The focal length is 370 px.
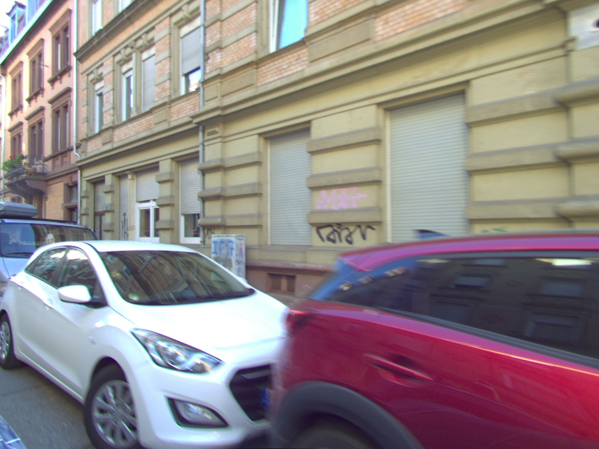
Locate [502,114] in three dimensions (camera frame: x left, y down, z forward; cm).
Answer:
(-268, -142, 511)

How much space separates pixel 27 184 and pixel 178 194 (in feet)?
34.6

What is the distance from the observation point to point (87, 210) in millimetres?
14002

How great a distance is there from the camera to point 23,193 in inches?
728

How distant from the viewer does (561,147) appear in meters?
4.69

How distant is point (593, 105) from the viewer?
4519 mm

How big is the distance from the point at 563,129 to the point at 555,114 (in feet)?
0.68

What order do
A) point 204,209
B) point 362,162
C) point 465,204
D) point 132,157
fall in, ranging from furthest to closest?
point 132,157 > point 204,209 > point 362,162 > point 465,204

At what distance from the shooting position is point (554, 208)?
4.74m

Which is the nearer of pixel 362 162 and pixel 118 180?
pixel 362 162

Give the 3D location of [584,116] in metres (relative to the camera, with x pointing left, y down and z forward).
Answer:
(-3.32, -1.23, 4.56)

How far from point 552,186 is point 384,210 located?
2.25 m

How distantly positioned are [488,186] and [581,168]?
1008 mm

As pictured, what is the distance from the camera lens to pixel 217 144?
8.75 m

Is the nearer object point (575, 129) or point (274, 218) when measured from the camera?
point (575, 129)

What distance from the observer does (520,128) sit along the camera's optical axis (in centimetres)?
506

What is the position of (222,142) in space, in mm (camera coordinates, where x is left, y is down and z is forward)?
(1809, -1877, 8719)

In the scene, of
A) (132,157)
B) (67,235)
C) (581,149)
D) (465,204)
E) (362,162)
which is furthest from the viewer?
(132,157)

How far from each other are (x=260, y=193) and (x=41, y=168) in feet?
48.1

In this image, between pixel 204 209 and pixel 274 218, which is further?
pixel 204 209

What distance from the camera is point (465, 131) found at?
18.7ft

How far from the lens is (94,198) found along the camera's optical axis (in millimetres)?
14153

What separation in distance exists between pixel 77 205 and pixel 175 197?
256 inches
